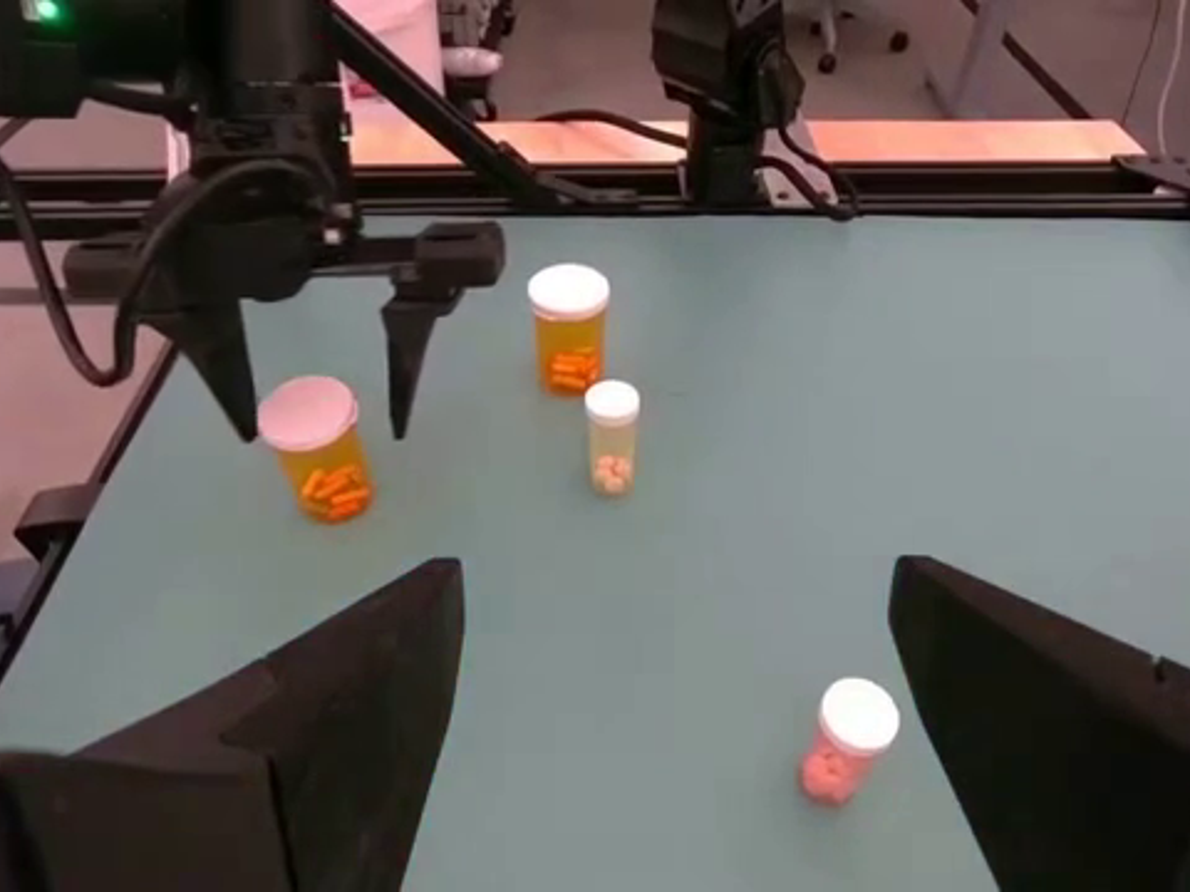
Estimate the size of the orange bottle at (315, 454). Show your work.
Physical size ≈ 7.3 cm
Edge pixels: (302, 378), (327, 520)
Size in pixels = √((327 − 302)² + (520 − 378)²) = 144 px
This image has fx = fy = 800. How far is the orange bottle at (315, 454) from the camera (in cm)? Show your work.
Depth = focal length × physical size / size in pixels = 800 × 7.3 / 144 = 40.6 cm
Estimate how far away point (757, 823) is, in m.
0.31
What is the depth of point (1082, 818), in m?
0.07
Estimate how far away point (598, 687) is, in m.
0.35
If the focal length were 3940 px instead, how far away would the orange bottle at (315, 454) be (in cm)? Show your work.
Depth = focal length × physical size / size in pixels = 3940 × 7.3 / 144 = 199.7 cm
